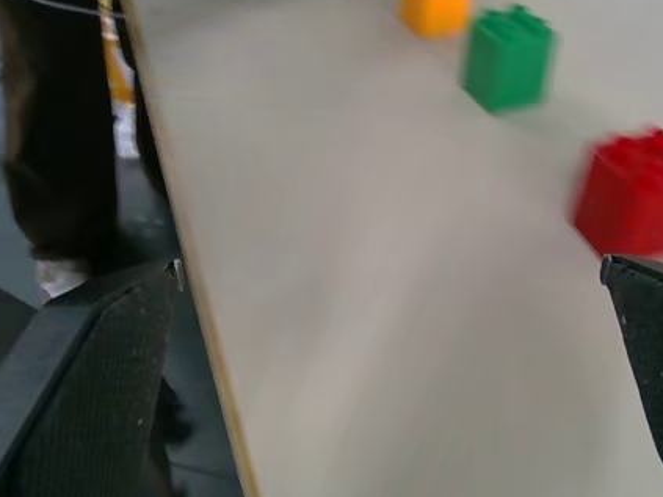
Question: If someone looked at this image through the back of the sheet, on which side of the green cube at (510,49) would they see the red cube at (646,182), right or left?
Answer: left

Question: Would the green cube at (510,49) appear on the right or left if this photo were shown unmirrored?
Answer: right

